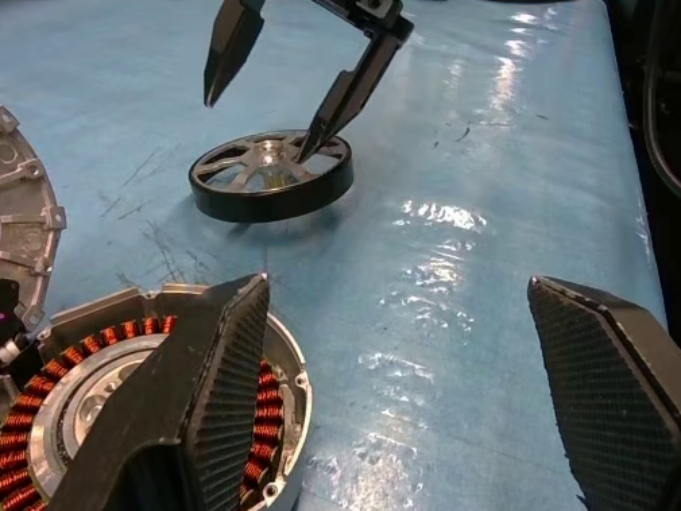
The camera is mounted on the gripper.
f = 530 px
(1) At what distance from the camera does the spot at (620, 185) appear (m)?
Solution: Approx. 0.329 m.
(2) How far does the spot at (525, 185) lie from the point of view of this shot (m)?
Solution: Approx. 0.320 m.
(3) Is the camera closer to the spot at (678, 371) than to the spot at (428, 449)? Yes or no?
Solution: Yes.
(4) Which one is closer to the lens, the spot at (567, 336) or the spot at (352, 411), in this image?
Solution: The spot at (567, 336).
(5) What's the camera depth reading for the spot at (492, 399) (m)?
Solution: Approx. 0.197 m.
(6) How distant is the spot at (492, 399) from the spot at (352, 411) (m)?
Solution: Approx. 0.052 m.
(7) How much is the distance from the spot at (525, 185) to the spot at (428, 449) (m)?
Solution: Approx. 0.195 m.
